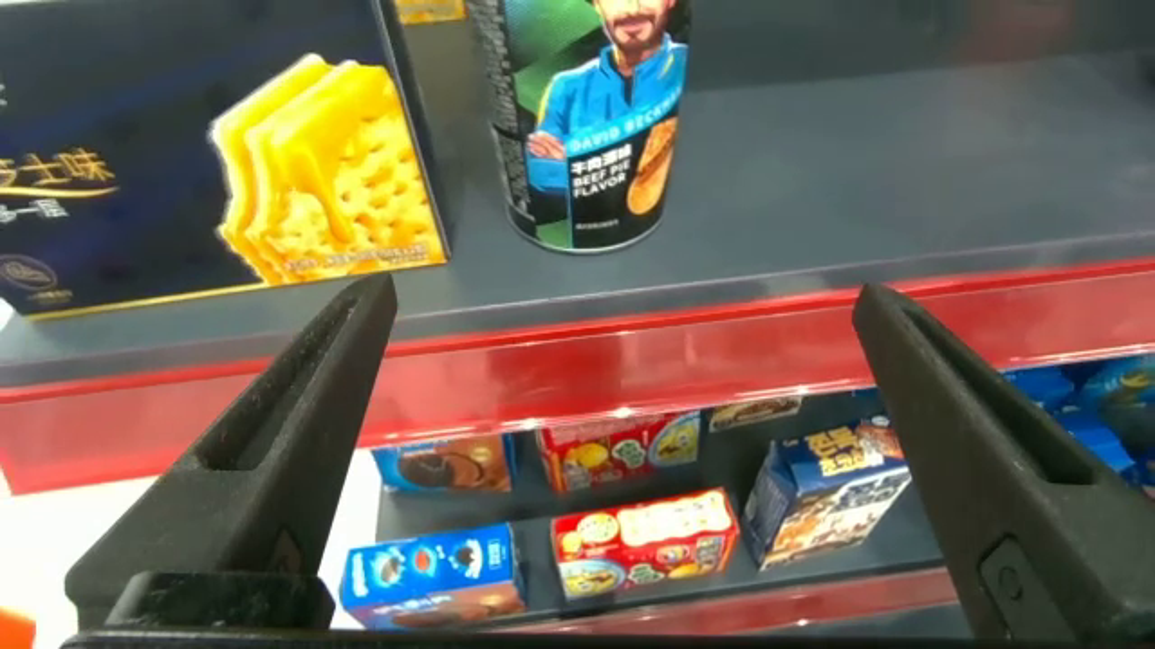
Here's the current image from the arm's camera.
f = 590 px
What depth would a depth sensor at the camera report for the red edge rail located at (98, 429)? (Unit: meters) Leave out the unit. 0.201
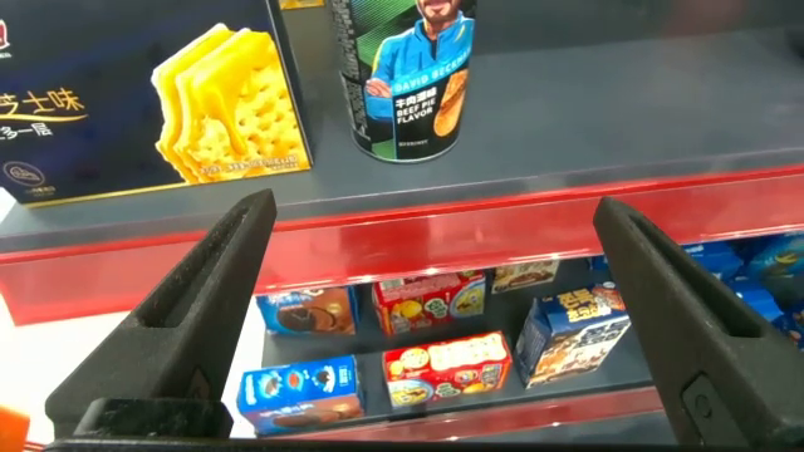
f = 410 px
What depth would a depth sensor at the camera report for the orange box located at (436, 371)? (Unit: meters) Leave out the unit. 0.460
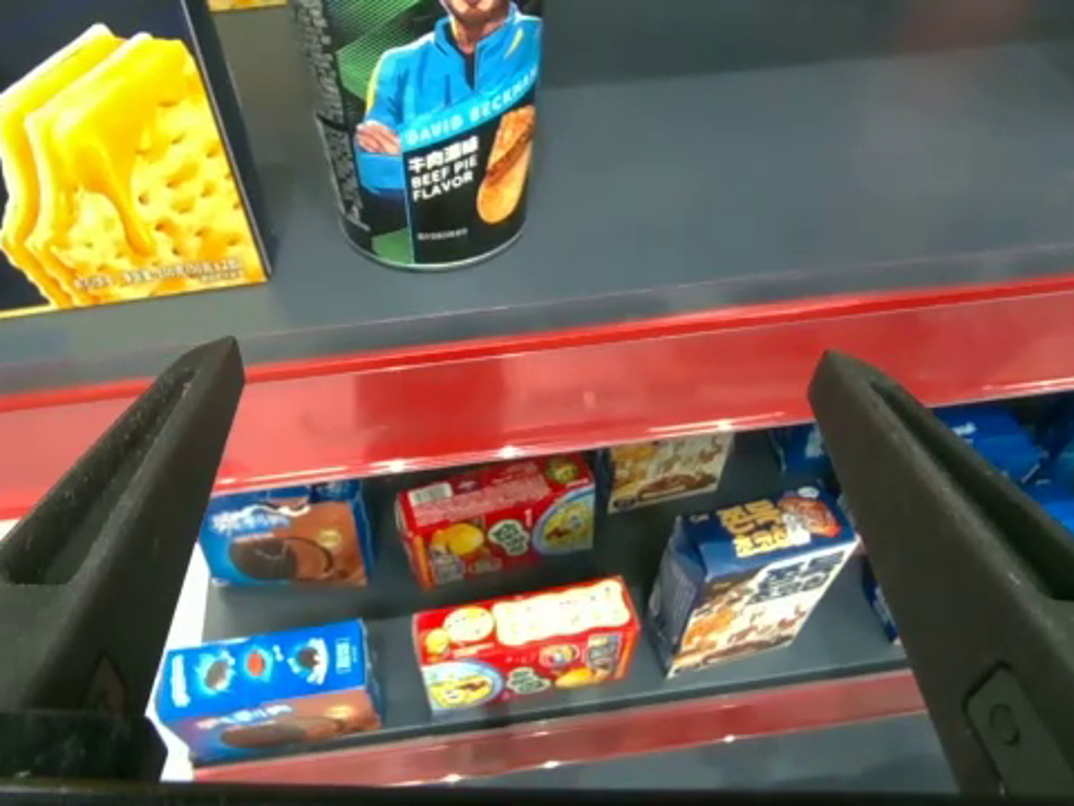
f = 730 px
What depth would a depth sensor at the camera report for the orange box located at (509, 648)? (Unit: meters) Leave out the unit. 0.466
